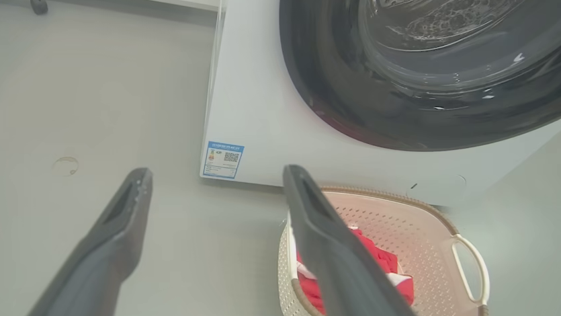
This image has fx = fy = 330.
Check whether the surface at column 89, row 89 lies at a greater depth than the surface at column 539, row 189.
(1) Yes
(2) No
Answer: (2)
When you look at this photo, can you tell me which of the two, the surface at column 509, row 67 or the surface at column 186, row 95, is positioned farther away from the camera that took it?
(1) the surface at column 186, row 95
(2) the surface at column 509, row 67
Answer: (1)
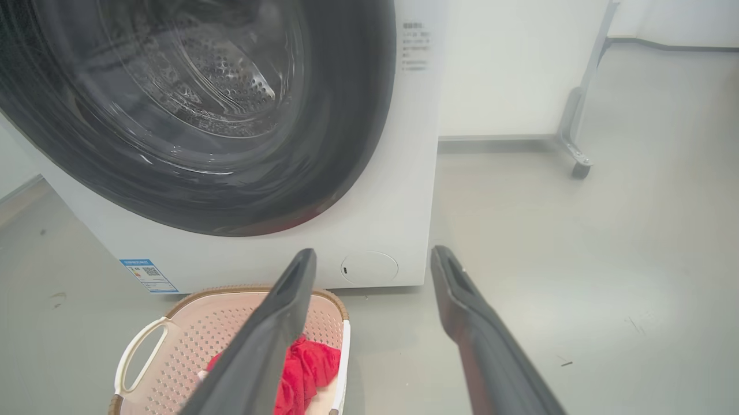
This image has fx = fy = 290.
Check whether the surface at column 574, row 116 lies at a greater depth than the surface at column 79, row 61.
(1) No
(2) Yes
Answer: (2)
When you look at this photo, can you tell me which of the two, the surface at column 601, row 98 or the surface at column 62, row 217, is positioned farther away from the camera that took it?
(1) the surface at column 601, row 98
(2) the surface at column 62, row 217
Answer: (1)
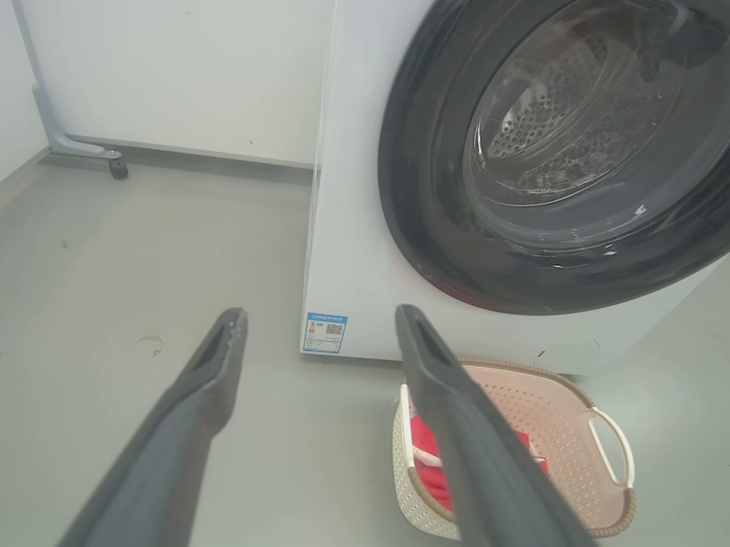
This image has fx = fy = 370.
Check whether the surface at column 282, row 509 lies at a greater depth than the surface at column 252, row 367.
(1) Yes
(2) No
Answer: (2)
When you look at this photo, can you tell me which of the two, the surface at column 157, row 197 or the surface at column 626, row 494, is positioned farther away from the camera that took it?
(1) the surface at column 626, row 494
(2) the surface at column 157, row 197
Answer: (2)
